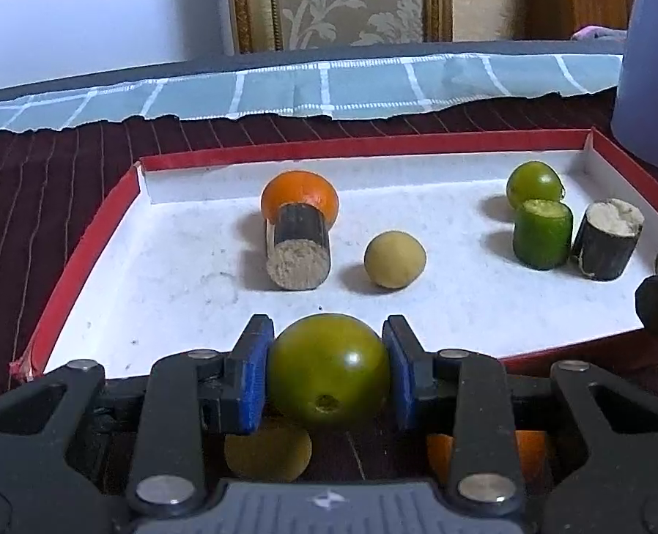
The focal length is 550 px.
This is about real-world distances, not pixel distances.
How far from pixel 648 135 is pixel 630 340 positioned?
0.26 metres

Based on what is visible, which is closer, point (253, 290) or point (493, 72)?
point (253, 290)

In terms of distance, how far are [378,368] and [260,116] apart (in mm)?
364

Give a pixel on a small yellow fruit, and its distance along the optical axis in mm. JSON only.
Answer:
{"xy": [393, 258], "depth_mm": 267}

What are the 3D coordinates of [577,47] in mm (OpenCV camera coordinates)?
(332, -281, 633)

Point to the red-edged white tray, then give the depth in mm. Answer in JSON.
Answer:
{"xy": [80, 265], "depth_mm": 259}

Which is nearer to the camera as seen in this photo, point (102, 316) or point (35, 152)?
point (102, 316)

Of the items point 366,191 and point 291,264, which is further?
point 366,191

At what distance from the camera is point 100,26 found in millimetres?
833

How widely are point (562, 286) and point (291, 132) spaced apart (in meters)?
0.26

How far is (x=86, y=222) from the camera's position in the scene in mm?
348

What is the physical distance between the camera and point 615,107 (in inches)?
16.37

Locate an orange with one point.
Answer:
(523,446)

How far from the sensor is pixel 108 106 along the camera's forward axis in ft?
1.76

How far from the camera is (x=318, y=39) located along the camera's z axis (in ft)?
2.92

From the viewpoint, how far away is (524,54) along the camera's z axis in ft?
2.06

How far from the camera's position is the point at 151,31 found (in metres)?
0.87

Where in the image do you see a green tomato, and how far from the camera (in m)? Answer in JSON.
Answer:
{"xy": [329, 372], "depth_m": 0.130}

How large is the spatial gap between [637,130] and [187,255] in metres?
0.35

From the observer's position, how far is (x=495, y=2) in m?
1.02

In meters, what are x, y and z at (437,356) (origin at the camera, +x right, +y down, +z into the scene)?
(0.023, 0.019, 0.113)
